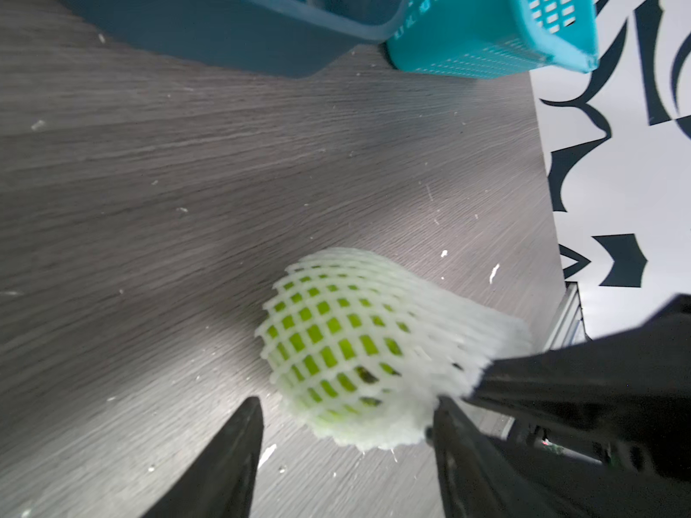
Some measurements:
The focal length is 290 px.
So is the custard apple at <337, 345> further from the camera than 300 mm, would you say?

No.

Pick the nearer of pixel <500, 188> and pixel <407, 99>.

pixel <407, 99>

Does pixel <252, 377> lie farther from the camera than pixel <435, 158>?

No.

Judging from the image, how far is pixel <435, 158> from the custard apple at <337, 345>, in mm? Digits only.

217

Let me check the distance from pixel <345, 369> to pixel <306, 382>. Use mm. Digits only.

20

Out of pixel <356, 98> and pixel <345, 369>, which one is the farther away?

pixel <356, 98>

